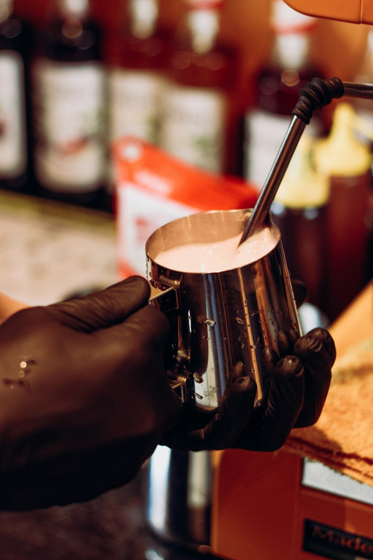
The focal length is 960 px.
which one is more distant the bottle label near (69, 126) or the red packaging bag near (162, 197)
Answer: I'd go with the bottle label.
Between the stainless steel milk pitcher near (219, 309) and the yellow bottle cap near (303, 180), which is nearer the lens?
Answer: The stainless steel milk pitcher, it seems.
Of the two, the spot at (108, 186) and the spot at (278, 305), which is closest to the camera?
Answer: Going with the spot at (278, 305).
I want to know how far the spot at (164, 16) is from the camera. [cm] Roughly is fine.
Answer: Maybe 106 centimetres.
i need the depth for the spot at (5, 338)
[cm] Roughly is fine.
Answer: The depth is 52 centimetres.
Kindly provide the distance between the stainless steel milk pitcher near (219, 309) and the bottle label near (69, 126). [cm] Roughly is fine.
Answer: ~56 centimetres
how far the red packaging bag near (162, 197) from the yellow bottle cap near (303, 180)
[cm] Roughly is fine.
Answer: About 14 centimetres apart.
